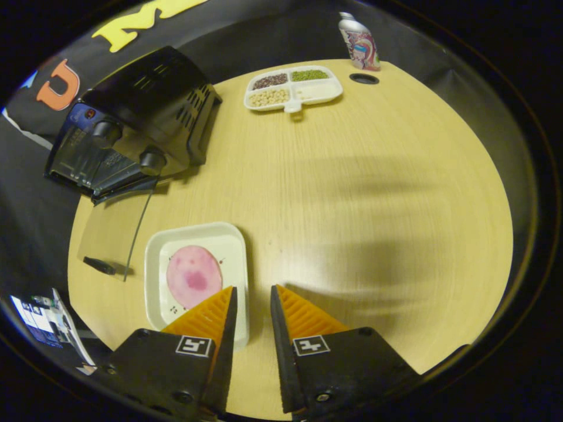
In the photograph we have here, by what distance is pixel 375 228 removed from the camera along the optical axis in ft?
0.504

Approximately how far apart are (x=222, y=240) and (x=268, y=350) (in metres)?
0.138

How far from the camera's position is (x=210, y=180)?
0.746ft

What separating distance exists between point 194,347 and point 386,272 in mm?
152

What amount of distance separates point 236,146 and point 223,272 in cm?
18.4

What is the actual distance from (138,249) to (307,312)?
0.875ft

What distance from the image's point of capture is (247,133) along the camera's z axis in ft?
0.796

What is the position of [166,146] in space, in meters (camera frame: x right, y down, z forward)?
(-0.126, -0.085, 0.173)

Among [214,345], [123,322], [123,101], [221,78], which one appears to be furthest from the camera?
[221,78]

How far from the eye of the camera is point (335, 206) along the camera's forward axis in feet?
0.564

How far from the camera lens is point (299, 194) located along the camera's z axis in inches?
7.33

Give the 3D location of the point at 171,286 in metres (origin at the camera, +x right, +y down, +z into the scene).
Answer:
(-0.124, 0.100, 0.174)

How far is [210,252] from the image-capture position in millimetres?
184

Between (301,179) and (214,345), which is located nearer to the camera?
(214,345)

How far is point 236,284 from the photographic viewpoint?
0.538ft

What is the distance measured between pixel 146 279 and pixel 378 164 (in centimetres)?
30.6

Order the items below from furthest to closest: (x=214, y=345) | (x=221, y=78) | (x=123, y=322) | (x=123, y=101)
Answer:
(x=221, y=78) > (x=123, y=322) > (x=123, y=101) > (x=214, y=345)

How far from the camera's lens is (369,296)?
0.132 meters

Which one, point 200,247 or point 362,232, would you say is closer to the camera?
point 362,232

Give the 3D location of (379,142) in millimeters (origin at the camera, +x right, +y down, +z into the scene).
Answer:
(117, -90, 183)

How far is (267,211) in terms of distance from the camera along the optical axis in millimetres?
189

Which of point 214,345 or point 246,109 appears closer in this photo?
point 214,345

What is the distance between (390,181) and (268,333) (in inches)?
7.95
